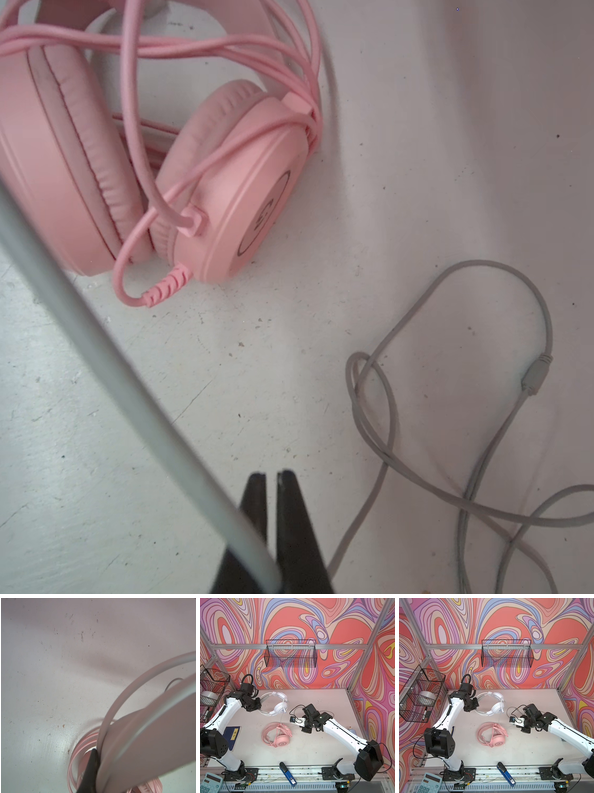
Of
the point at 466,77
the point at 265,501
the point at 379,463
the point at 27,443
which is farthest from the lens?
the point at 466,77

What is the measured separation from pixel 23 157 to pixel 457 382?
301mm

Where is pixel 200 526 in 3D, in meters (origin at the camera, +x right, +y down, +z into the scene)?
(-0.063, 0.139, 0.229)

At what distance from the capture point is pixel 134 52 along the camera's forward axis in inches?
3.74

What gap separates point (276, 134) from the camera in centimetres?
15.4

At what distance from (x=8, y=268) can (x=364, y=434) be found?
257 mm

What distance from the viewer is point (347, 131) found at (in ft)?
0.900

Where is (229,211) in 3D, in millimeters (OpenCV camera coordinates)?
(-30, -35, 150)

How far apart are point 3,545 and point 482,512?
32.6 centimetres

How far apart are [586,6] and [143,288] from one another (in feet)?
1.545

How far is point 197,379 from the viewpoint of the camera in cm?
23.4

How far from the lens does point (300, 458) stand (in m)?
0.250

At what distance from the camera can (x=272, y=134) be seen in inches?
6.02

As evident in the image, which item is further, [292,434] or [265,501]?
[292,434]

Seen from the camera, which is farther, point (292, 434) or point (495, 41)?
point (495, 41)

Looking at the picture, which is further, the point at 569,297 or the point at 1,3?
the point at 569,297

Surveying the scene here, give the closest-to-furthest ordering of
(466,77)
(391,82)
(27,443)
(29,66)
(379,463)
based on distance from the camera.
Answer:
(29,66), (27,443), (379,463), (391,82), (466,77)

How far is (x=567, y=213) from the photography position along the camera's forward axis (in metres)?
0.329

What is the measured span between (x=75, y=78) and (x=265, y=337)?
6.69 inches

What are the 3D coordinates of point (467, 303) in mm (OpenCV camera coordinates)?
(136, 4, 295)

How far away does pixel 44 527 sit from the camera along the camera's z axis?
0.205 meters

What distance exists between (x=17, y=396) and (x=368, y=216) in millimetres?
259

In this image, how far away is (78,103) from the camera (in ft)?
0.441
